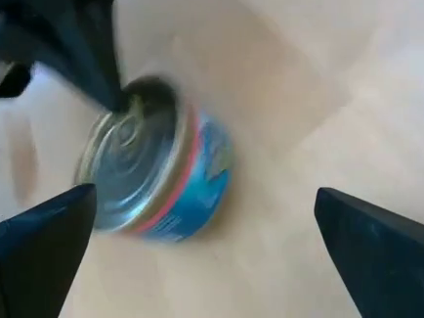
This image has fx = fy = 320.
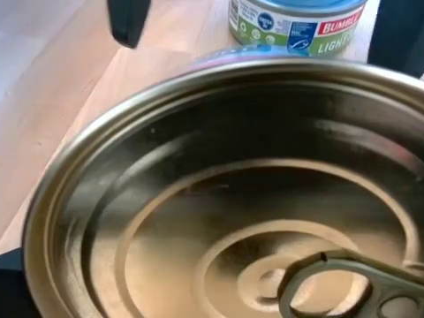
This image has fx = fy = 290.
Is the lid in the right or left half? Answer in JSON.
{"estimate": "right"}
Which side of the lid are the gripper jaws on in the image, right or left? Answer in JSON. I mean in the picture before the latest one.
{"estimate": "right"}
